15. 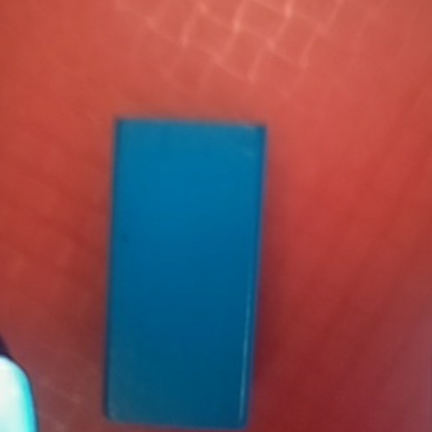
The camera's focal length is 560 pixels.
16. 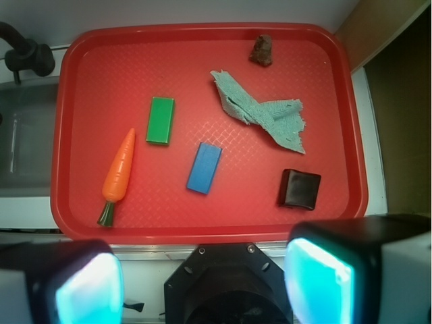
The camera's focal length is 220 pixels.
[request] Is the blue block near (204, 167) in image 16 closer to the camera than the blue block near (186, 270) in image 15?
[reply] no
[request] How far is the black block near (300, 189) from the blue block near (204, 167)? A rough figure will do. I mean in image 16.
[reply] 122mm
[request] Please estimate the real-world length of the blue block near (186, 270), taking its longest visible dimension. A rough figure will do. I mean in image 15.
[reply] 61mm
